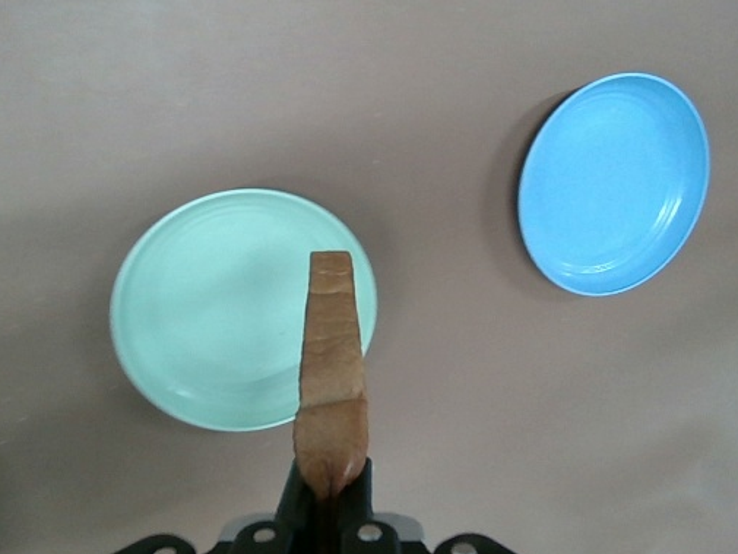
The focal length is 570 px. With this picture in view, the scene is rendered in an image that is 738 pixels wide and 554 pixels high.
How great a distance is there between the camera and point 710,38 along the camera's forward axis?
51.3 cm

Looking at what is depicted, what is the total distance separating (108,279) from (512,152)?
0.343 meters

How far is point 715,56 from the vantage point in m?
0.519

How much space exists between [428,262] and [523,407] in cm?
19.6

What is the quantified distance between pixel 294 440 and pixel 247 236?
0.310 metres

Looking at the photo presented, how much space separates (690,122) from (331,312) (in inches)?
18.57

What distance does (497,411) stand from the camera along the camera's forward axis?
0.567m

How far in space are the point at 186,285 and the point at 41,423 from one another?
0.157 meters

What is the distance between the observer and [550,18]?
46.3cm

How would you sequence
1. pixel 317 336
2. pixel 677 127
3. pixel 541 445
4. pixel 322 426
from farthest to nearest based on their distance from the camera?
pixel 541 445 > pixel 677 127 > pixel 317 336 > pixel 322 426

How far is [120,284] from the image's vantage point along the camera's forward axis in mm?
407

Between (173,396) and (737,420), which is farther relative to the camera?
(737,420)

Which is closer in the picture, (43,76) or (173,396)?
(43,76)

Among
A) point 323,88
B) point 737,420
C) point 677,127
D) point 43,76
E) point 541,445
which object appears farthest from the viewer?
point 737,420

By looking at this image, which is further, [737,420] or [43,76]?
[737,420]

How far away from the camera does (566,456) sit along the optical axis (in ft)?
2.015

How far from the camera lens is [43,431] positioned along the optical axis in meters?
0.440

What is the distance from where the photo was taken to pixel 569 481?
62.7 centimetres

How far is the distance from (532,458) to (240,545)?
0.544 meters

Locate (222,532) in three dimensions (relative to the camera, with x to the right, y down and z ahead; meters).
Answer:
(-0.133, 0.233, 0.512)

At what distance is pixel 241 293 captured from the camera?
45.1cm

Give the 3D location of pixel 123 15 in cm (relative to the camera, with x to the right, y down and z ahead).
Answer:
(-16.4, -17.5, 37.5)

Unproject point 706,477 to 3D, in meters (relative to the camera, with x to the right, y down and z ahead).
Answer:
(0.416, 0.247, 0.695)
